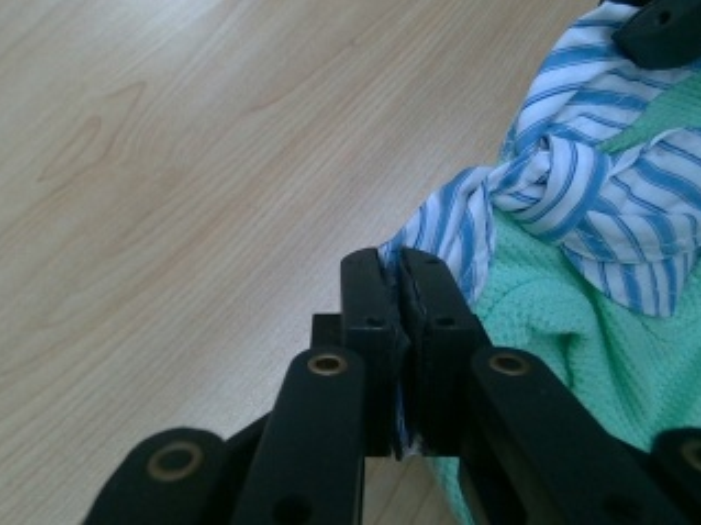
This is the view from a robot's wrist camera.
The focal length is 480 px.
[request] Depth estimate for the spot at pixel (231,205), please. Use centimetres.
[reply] About 18.7 cm.
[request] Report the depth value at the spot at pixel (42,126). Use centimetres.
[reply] About 19.8 cm.
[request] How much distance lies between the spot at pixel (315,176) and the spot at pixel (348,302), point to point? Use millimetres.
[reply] About 115 mm.
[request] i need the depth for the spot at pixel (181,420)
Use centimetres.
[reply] About 15.7 cm.
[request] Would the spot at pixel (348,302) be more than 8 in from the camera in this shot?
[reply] Nope.
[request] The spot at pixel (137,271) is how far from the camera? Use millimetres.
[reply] About 176 mm.
